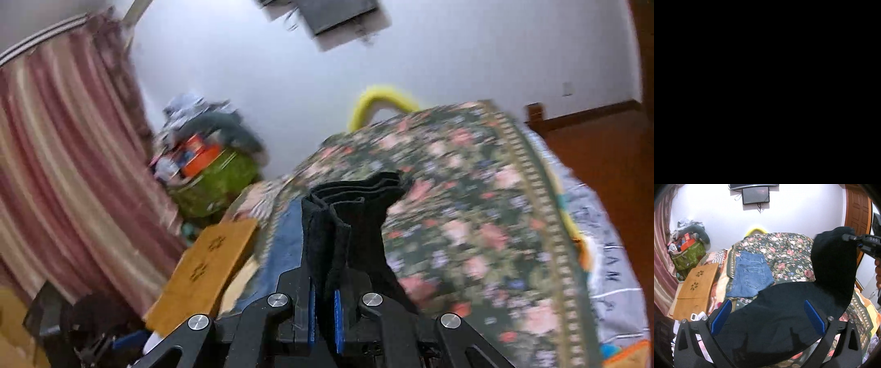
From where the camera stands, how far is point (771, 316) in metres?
0.22

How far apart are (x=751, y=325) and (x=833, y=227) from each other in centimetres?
238.1

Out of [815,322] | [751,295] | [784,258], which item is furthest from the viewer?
[784,258]

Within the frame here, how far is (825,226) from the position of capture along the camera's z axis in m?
1.39

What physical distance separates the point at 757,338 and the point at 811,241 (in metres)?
0.76

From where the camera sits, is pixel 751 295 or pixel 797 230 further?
pixel 797 230

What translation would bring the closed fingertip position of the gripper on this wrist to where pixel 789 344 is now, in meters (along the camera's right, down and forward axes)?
(0.047, 0.118, 0.011)

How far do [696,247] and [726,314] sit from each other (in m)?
1.49

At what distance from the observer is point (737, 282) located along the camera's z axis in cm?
44.1

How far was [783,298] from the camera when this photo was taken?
0.26 metres

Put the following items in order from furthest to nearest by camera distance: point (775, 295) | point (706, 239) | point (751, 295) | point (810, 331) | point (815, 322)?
point (706, 239), point (751, 295), point (775, 295), point (810, 331), point (815, 322)

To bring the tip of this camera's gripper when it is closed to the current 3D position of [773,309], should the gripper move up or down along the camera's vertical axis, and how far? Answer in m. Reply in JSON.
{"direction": "down", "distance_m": 0.065}

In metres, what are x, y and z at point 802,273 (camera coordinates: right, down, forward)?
(0.159, -0.008, 0.381)

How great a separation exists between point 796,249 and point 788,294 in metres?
0.44

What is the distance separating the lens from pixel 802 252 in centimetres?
57.9

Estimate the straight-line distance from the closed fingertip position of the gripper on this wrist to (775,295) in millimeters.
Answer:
154

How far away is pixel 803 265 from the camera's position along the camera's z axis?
41.6cm

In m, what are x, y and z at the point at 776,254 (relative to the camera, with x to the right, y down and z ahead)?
(0.063, -0.152, 0.635)

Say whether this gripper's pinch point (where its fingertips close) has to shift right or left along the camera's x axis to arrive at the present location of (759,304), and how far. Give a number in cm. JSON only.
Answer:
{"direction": "left", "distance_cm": 2.5}

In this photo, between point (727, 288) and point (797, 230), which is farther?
point (797, 230)

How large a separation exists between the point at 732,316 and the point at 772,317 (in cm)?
15.7

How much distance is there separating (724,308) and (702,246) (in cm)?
165.3

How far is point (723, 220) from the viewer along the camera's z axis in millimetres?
1073

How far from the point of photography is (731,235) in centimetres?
129.2

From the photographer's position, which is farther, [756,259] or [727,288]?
[756,259]

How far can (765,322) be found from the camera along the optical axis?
0.21m

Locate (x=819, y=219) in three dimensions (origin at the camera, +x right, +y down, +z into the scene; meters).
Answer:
(1.059, -1.137, 1.281)
